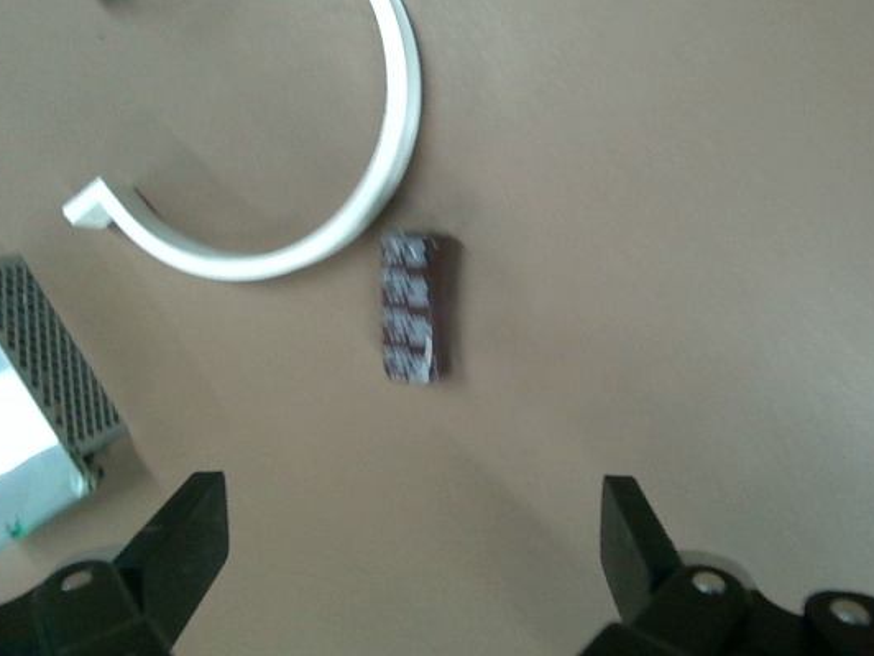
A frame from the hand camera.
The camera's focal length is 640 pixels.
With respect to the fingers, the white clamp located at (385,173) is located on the left.
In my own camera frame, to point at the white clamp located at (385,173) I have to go up.
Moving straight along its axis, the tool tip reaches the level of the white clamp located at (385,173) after 0.10 m.
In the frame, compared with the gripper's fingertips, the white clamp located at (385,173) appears higher.
